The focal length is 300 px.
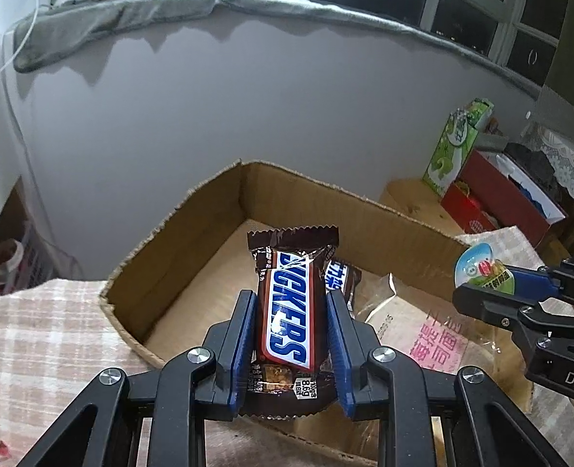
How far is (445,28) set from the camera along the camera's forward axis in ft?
3.947

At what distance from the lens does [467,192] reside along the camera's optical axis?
713 mm

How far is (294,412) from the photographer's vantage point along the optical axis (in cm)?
8.8

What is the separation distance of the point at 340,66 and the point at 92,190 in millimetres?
602

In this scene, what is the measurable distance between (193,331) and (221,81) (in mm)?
470

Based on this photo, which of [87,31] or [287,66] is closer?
[87,31]

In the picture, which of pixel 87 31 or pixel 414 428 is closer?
pixel 414 428

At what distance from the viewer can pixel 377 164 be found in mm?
769

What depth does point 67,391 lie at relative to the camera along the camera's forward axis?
0.460 feet

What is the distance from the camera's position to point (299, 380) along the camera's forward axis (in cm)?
9.3

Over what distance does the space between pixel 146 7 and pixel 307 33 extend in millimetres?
304

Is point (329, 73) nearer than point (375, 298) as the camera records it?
No

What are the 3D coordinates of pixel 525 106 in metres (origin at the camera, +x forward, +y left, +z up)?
(0.762, -0.883, 0.457)

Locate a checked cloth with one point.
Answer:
[7, 361]

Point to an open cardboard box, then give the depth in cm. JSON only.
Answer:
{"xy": [200, 210], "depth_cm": 21.2}

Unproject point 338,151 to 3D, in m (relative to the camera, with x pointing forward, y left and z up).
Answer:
(0.698, -0.124, 0.198)

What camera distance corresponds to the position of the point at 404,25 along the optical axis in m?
0.504

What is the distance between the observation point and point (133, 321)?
16.7 centimetres

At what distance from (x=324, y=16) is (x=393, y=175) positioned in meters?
0.502
